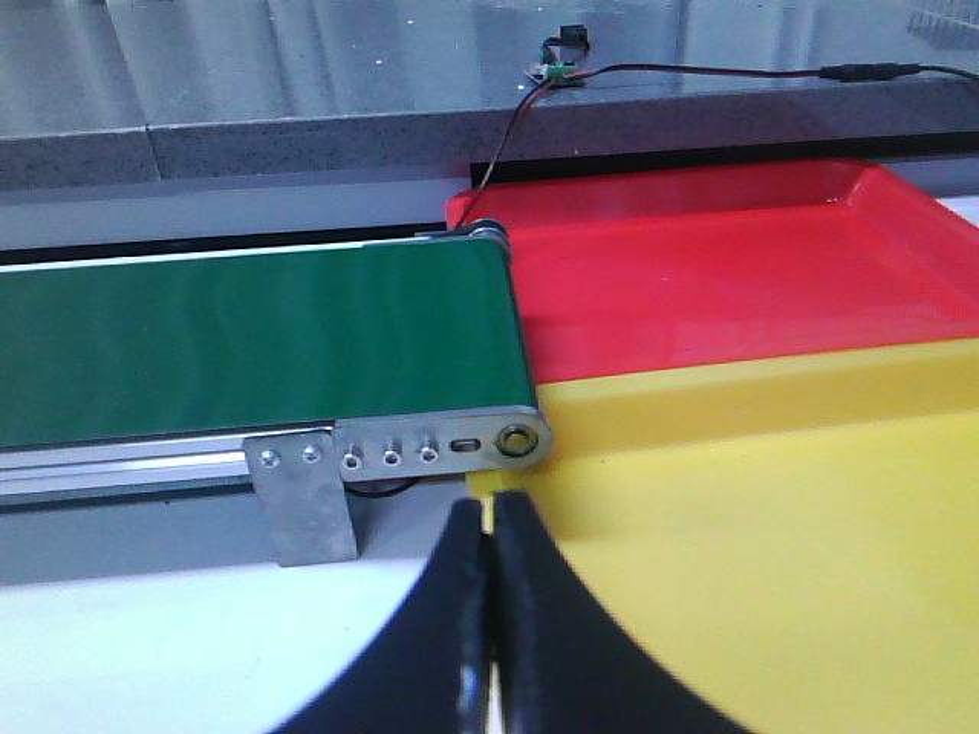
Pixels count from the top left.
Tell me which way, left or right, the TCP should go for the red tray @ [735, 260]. Right.
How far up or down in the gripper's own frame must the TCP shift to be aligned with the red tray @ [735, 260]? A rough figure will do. 5 centimetres down.
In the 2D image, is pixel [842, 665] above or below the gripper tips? Below.
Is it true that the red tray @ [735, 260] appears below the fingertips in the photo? No.
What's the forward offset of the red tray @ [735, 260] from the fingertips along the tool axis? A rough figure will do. 41 centimetres.
